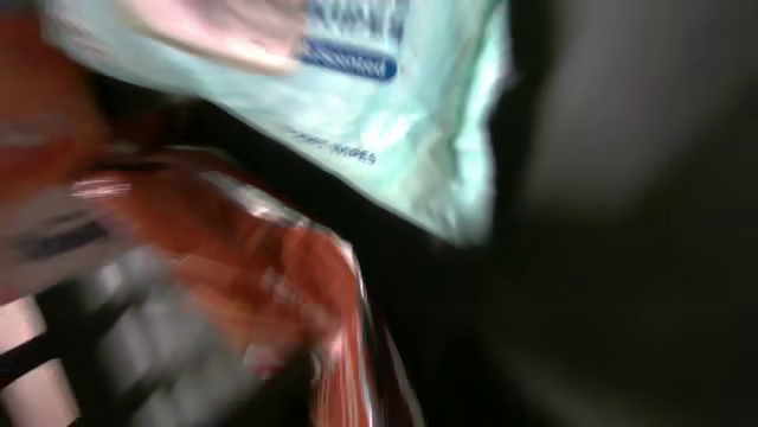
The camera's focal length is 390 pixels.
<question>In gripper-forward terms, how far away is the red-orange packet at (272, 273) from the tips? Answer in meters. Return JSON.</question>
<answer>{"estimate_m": 0.015}</answer>
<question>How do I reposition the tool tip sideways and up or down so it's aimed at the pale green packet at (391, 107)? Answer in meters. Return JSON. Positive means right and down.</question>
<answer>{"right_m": 0.003, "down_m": -0.058}</answer>
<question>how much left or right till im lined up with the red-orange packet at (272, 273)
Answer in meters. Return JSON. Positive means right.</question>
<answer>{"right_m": -0.028}</answer>
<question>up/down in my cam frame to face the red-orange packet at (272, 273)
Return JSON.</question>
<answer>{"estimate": "up"}</answer>
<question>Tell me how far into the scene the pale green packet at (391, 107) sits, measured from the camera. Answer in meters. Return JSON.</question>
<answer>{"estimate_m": 0.074}</answer>
